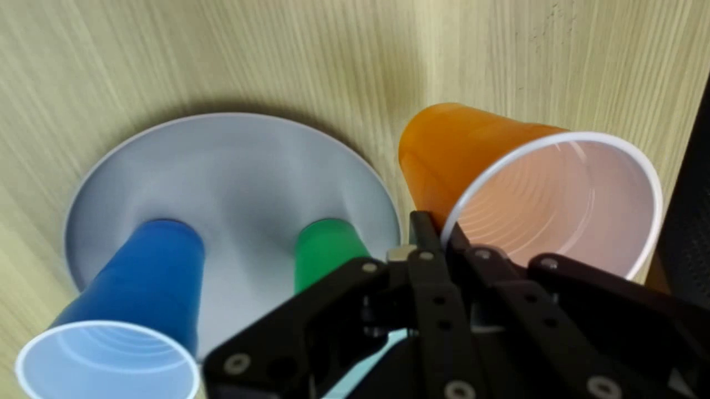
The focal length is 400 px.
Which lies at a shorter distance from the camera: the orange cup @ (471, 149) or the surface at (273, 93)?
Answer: The orange cup @ (471, 149).
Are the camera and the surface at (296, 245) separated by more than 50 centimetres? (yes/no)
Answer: No.
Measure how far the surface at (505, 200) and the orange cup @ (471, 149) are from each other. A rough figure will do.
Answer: 8 centimetres.
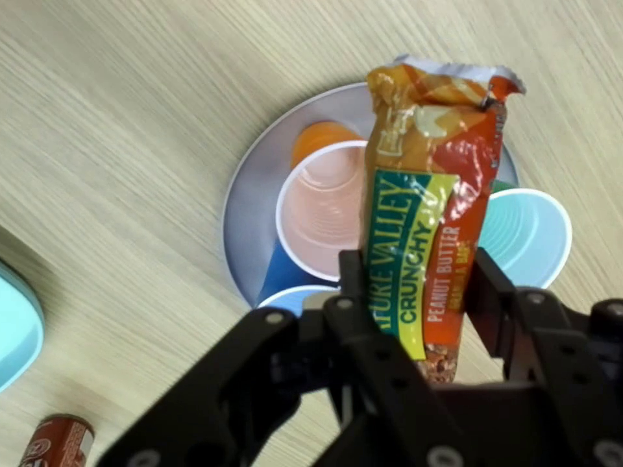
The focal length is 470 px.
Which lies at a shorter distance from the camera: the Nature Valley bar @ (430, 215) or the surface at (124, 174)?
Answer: The Nature Valley bar @ (430, 215).
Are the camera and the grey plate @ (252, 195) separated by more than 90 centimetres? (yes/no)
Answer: No.
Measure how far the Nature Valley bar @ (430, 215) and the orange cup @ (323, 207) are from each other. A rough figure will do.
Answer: 22 centimetres.
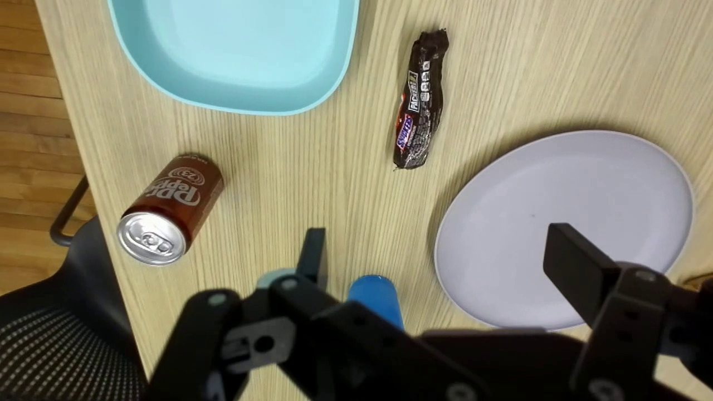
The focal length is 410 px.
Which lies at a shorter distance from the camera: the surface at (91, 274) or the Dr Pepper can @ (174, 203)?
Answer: The Dr Pepper can @ (174, 203).
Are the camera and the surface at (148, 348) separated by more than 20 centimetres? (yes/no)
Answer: Yes.
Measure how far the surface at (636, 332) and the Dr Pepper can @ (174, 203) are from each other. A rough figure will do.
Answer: 32 centimetres.
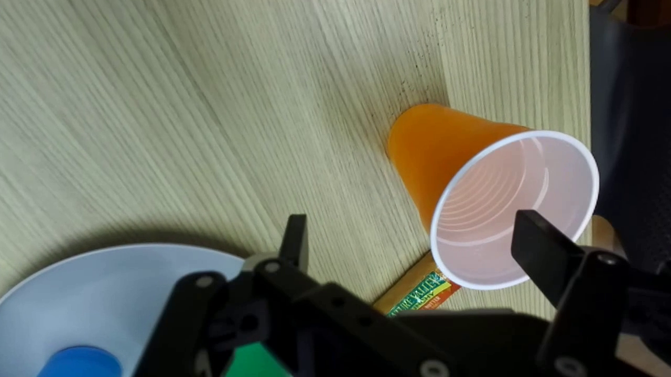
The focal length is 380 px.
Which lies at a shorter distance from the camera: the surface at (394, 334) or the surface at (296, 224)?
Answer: The surface at (394, 334).
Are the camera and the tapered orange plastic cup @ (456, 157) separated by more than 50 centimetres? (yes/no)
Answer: No.
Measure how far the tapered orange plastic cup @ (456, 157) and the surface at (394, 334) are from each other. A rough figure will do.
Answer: 13 centimetres.
